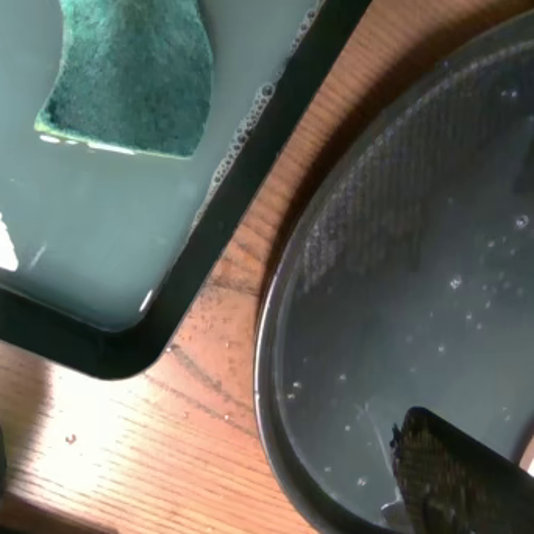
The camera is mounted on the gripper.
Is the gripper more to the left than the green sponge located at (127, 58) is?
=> no
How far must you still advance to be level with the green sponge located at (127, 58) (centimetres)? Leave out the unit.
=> 13.8
